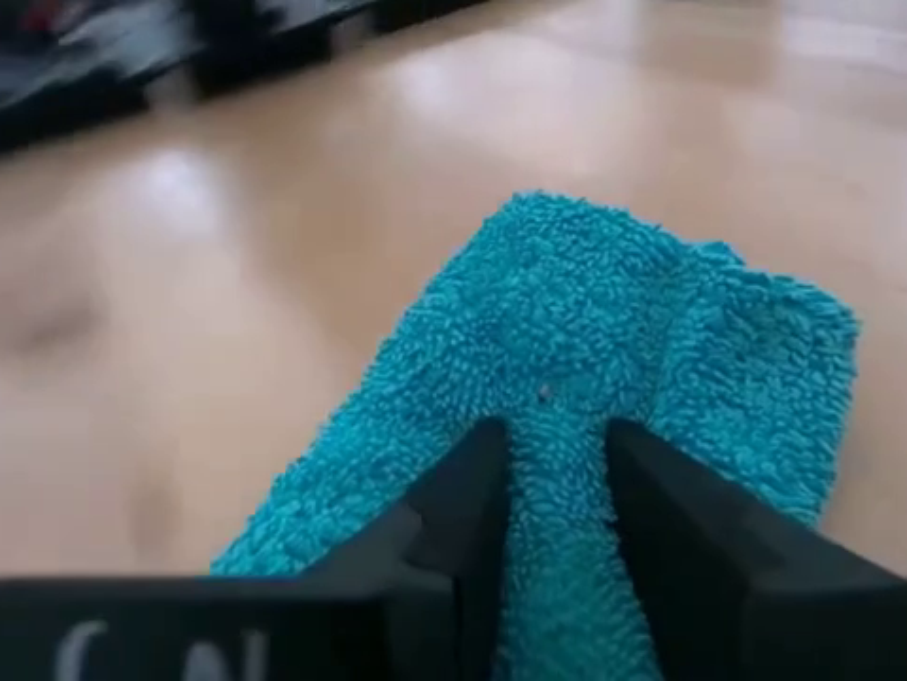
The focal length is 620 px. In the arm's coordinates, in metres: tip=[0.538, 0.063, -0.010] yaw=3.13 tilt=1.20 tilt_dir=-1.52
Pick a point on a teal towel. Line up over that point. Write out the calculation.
Teal towel: pixel (560, 405)
Where the gripper would land: (573, 448)
Offset right in the image: about -0.002 m
Offset up in the image: about 0.009 m
Image right, in the arm's axes = (cos(yaw), sin(yaw)) = (cos(3.13), sin(3.13)) = (-1.000, 0.012)
Image up, in the arm's axes = (-sin(yaw), cos(yaw)) = (-0.012, -1.000)
Move = offset right * image right + offset up * image up = -0.002 * (-1.000, 0.012) + 0.009 * (-0.012, -1.000) = (0.002, -0.009) m
New position = tip + move = (0.538, 0.063) + (0.002, -0.009) = (0.540, 0.054) m
Length of the move = sqrt(0.002^2 + (-0.009)^2) = 0.009 m
Lined up to begin with (within 0.02 m)? 0.009 < 0.02, so yes
